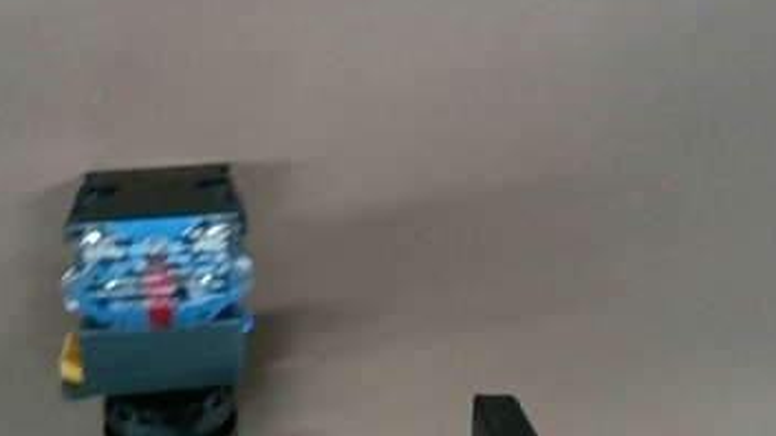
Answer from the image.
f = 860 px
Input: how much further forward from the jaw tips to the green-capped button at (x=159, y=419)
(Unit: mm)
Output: 10mm
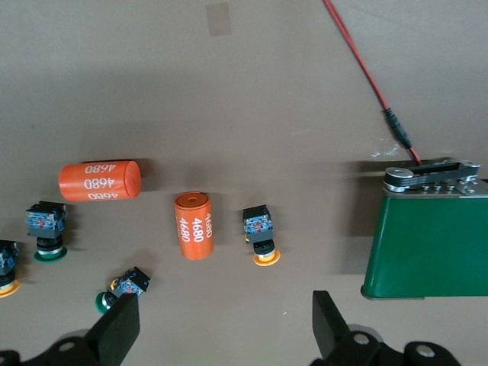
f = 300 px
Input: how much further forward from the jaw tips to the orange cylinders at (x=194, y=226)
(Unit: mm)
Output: 202mm
